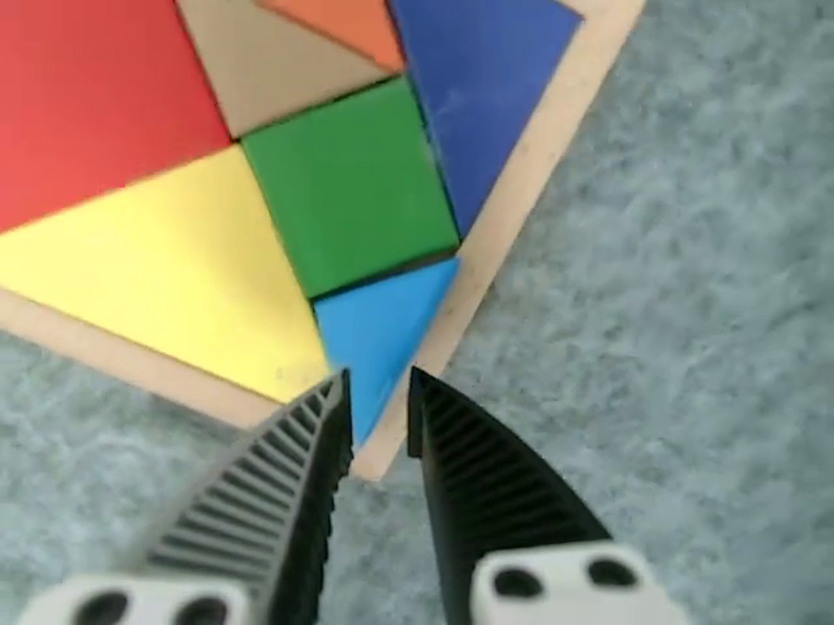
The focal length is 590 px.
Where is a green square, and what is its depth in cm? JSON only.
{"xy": [349, 182], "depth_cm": 12.0}
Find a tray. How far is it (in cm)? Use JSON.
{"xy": [515, 215], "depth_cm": 12.3}
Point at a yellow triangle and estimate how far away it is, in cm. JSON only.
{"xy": [171, 274], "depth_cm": 12.7}
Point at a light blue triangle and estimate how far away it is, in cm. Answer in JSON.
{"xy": [381, 327], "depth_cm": 13.0}
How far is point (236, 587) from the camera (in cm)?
7.2
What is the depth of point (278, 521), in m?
0.085
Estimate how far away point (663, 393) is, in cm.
14.8
